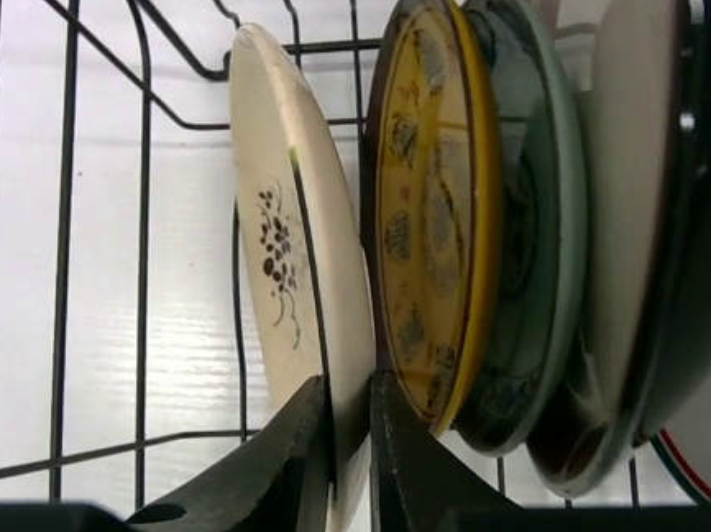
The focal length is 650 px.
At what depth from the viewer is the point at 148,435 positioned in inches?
11.36

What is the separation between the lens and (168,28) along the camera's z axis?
27.7cm

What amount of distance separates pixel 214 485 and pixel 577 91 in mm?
131

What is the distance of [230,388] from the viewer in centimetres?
28.9

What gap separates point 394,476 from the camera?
0.086 metres

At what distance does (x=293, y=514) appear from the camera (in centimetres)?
8.3

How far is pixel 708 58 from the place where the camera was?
81mm

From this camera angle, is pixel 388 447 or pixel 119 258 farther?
pixel 119 258

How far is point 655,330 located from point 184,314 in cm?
23.7

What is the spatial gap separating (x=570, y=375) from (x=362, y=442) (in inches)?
2.22

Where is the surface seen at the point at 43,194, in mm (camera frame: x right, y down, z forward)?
(-148, -34, 314)

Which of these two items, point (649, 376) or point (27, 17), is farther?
point (27, 17)

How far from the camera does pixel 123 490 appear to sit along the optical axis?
28.5 cm

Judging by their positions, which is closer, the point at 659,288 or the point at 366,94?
the point at 659,288

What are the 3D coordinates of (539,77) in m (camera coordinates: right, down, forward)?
(0.045, -0.046, 0.161)

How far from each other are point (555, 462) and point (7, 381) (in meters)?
0.252

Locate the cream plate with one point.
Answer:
[276, 186]

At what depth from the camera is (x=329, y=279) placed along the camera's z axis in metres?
0.140
